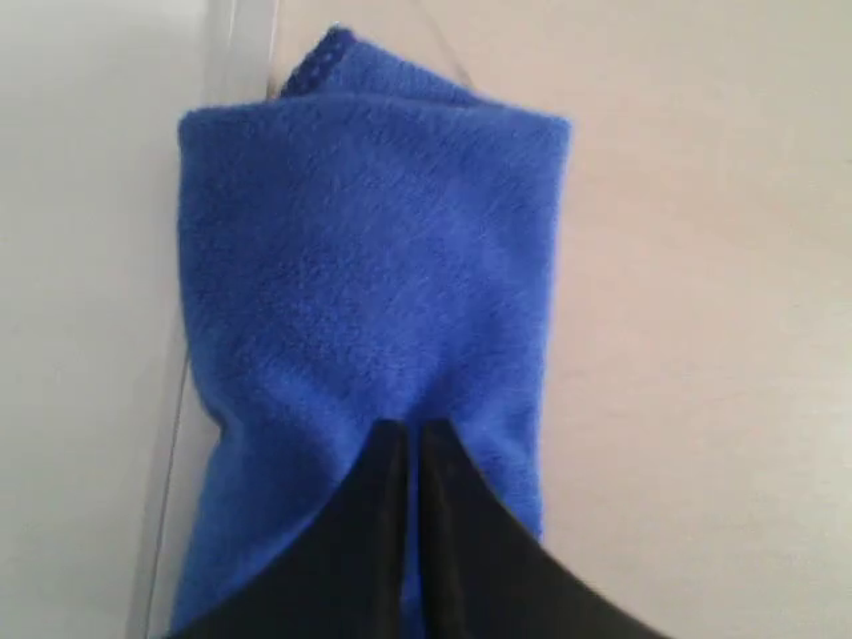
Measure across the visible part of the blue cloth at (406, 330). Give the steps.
Real size ≈ 7.9 cm
Endpoints: (186, 327), (546, 332)
Apparent size = sqrt((546 - 186)^2 + (332 - 327)^2) = 360 px
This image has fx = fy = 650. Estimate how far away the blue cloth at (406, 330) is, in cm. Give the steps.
Distance = focal length * real size / apparent size = 650 * 7.9 / 360 = 14.3 cm
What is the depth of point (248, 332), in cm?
13.0
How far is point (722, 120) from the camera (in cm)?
21.0
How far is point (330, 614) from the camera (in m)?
0.063
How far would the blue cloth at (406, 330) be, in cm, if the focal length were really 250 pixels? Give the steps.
Distance = focal length * real size / apparent size = 250 * 7.9 / 360 = 5.5 cm
